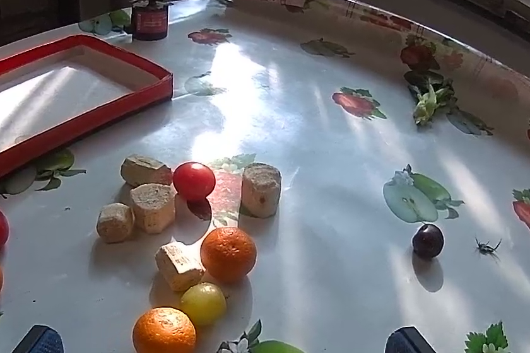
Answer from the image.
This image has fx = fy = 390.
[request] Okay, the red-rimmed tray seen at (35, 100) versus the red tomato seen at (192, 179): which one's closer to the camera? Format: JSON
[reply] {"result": "red tomato"}
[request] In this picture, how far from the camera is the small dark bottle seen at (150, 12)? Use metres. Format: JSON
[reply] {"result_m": 0.526}
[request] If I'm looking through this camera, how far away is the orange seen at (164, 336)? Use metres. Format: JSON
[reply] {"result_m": 0.198}
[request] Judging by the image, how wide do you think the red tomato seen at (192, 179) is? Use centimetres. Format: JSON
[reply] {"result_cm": 3.3}
